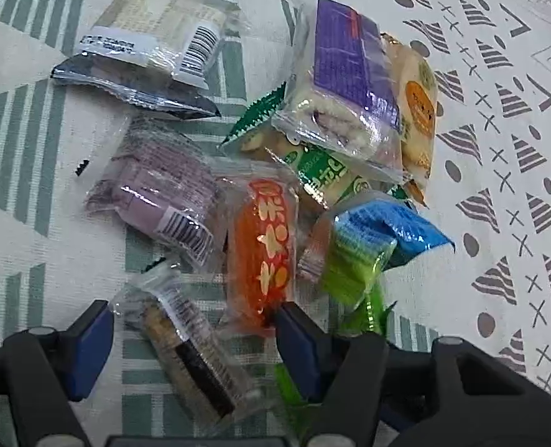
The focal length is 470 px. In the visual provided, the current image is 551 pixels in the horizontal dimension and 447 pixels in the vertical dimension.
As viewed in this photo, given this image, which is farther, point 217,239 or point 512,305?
point 512,305

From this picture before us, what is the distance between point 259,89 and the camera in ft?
0.715

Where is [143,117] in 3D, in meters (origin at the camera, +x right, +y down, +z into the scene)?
(-0.054, -0.044, 0.181)

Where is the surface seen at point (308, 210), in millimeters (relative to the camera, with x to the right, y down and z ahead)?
(13, -5, 180)

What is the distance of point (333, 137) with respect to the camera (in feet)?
0.598

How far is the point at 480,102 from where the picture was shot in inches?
12.26

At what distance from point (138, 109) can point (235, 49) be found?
6.7 centimetres

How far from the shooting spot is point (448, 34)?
12.82 inches

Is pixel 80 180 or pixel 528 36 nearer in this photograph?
pixel 80 180

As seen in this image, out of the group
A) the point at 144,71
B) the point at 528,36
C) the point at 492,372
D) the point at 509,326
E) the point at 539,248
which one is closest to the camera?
the point at 492,372

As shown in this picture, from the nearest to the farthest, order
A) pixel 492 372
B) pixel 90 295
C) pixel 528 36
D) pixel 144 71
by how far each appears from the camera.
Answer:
pixel 492 372 → pixel 90 295 → pixel 144 71 → pixel 528 36

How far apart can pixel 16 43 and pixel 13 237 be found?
0.297 ft

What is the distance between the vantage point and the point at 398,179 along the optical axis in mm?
192

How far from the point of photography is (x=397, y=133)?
0.191 meters

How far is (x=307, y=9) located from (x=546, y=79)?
285mm

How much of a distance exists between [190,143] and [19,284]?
0.082 metres

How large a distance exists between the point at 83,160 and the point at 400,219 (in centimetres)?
12.3

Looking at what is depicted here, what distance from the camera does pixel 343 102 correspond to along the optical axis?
0.183 meters

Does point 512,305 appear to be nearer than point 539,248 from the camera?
Yes

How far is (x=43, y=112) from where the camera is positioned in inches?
6.45

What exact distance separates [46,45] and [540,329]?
0.319m

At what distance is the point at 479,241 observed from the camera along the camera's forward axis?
0.841 feet

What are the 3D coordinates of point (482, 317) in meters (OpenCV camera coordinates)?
(0.116, 0.052, 0.235)
